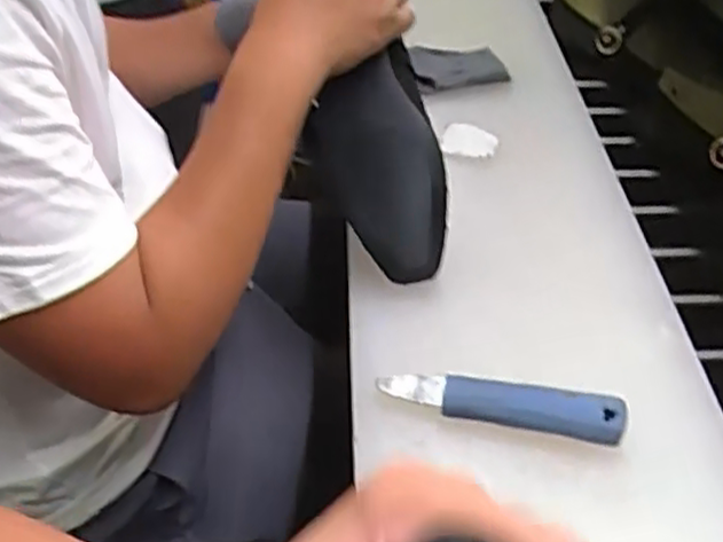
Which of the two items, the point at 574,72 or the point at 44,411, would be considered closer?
the point at 44,411

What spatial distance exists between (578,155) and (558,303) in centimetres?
19.0

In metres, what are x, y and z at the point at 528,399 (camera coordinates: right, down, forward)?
(0.107, 0.082, 0.519)

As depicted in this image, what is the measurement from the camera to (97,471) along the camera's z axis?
25.62 inches

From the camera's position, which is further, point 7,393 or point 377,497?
point 7,393

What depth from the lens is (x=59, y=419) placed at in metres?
0.612

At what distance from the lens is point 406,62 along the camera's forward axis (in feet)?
2.232

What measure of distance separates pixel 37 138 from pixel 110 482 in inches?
13.28

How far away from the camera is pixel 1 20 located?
416 mm

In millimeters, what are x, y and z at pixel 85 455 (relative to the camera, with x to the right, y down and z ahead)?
(-214, 143, 633)

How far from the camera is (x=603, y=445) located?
0.509 m

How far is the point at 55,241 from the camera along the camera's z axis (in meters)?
0.439

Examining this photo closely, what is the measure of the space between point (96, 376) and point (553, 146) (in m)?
0.475

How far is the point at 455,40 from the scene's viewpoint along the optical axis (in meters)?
0.867

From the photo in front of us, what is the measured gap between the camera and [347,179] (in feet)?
2.344

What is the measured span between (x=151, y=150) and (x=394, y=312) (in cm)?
27.0

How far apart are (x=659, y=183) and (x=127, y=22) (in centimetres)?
56.7

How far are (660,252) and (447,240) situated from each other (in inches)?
9.08

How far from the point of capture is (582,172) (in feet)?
2.558

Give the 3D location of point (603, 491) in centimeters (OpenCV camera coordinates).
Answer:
(15.0, 13.6, 50.4)

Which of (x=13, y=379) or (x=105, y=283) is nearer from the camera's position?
(x=105, y=283)

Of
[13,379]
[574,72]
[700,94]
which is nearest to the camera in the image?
[13,379]

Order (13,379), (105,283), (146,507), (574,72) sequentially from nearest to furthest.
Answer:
(105,283), (13,379), (146,507), (574,72)
